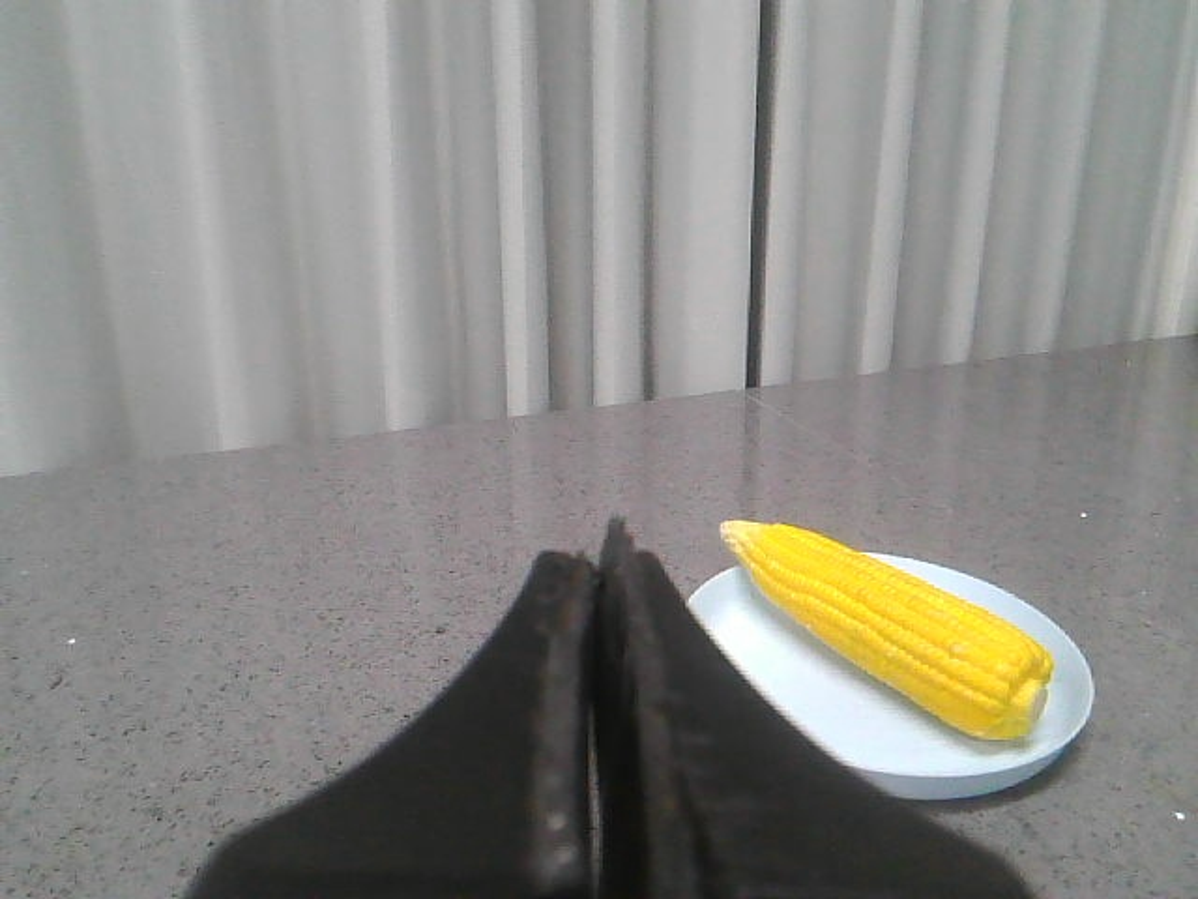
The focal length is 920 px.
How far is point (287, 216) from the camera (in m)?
0.737
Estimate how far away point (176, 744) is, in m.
0.401
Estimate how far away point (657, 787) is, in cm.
7.2
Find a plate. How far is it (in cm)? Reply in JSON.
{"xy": [908, 753], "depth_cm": 38.2}
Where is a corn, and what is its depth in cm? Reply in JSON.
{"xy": [963, 663], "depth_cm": 38.1}
